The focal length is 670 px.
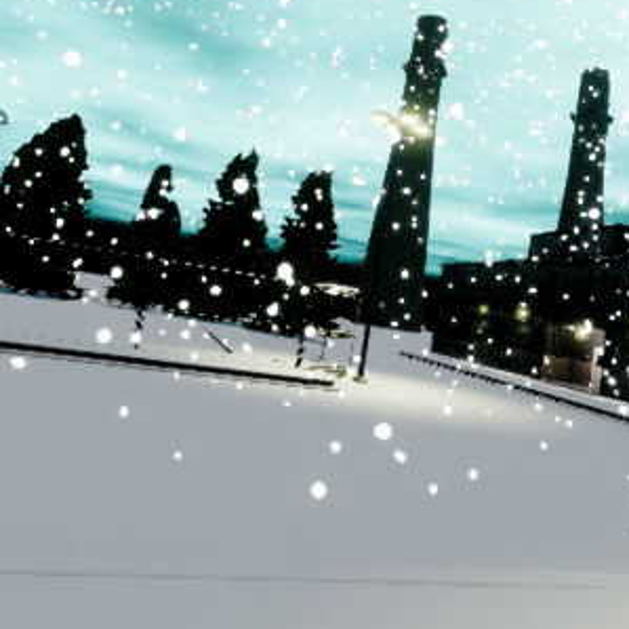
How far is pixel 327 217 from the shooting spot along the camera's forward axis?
49.1 meters

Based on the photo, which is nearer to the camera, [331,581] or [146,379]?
[331,581]

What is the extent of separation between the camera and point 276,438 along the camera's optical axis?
1358 cm

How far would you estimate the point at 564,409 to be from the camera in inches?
1084

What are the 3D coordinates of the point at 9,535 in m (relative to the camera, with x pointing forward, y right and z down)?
(7.30, -2.78, 1.96)

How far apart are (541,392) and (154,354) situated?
58.3ft

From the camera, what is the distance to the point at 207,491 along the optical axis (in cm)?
958

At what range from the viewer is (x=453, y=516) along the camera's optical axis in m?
9.89

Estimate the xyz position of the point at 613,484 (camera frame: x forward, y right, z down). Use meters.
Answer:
(13.58, 6.01, 3.31)

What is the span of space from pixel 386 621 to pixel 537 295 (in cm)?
4094

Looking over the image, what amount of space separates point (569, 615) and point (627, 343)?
3215 centimetres

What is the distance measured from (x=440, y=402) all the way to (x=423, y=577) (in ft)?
56.2

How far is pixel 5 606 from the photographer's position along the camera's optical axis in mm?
5267

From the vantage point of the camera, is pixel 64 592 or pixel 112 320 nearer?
pixel 64 592

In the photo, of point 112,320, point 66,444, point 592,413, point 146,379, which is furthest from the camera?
point 112,320

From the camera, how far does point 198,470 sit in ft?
34.7

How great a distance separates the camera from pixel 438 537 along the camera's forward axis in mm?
8849

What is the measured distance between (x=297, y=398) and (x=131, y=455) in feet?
28.9

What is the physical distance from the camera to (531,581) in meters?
6.83

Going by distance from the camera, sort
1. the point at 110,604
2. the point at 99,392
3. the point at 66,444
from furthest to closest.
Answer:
the point at 99,392 → the point at 66,444 → the point at 110,604

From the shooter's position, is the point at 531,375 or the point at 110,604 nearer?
the point at 110,604

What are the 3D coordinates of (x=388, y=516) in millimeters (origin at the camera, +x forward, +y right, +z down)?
(9468, 1051, 2561)

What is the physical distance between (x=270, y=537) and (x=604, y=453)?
1233cm
